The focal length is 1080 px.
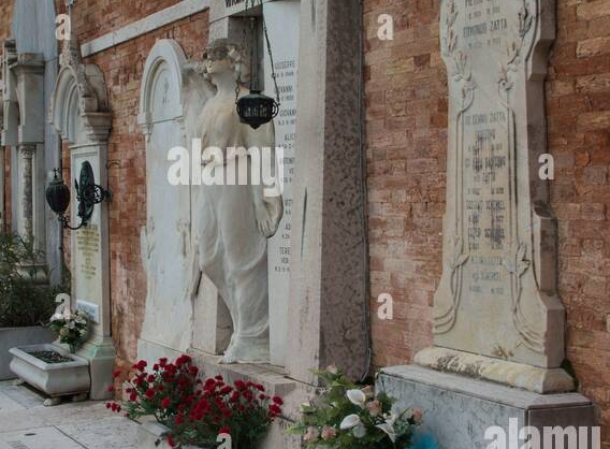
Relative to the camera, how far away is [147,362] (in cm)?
851

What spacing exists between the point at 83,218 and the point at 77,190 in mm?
283

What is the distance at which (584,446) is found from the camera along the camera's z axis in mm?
4317

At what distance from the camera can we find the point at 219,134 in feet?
22.5

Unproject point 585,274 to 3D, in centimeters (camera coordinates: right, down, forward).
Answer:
(111, 20, 437)

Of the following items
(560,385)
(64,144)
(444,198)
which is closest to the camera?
(560,385)

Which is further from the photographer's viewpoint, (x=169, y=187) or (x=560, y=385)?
(x=169, y=187)

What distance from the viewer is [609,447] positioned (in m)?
4.30

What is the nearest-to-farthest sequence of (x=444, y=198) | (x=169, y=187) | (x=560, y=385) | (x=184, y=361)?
1. (x=560, y=385)
2. (x=444, y=198)
3. (x=184, y=361)
4. (x=169, y=187)

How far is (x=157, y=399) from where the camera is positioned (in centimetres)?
687

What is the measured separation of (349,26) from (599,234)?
2191 millimetres

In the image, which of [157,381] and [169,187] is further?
[169,187]

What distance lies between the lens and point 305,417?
5.20 meters

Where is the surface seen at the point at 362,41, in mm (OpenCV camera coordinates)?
(312, -1006, 5951)

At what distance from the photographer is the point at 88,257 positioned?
10737 millimetres

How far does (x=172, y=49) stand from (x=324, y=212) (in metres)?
2.92

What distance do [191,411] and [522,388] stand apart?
2423 mm

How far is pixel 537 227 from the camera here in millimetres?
4465

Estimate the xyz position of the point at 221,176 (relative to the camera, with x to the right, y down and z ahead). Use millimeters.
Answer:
(-531, -304, 6821)

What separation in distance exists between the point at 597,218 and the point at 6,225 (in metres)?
10.3

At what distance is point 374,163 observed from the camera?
584 cm

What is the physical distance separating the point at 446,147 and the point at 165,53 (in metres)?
3.74

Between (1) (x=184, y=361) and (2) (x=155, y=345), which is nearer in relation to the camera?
(1) (x=184, y=361)
